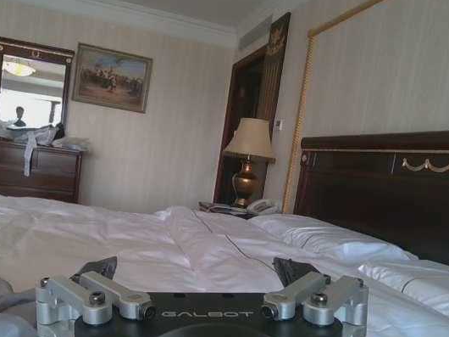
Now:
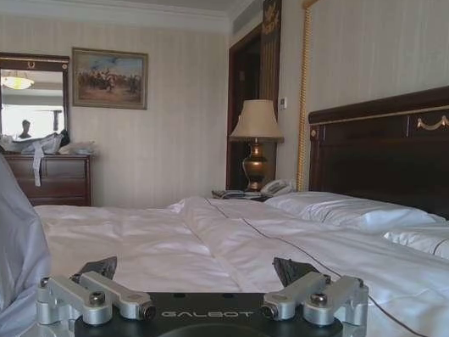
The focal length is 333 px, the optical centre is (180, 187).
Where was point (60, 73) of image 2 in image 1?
[63, 66]
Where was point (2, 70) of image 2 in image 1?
[5, 56]
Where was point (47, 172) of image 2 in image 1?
[37, 163]
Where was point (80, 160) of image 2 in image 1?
[72, 155]
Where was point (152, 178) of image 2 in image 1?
[141, 182]
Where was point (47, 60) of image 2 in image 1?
[51, 52]
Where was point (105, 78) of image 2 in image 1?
[107, 77]
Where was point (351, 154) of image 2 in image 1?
[337, 184]
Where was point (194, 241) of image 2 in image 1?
[176, 252]
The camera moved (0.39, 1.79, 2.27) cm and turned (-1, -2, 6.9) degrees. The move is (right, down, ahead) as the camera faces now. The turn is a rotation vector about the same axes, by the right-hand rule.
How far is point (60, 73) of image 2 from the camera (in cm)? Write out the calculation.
Match in image 1: (63, 66)
Lens distortion: small
Without the rotation = (63, 66) rotated by (1, 2, -6.9) degrees = (61, 75)
Shift in y = 75 − 73 = 2 px, too small to triangulate
Estimated depth ≈ 348.6 cm
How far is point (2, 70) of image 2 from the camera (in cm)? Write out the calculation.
Match in image 1: (5, 56)
Lens distortion: small
Without the rotation = (5, 56) rotated by (1, 2, -6.9) degrees = (4, 73)
Shift in y = 73 − 70 = 3 px, too small to triangulate
Estimated depth ≈ 335.9 cm
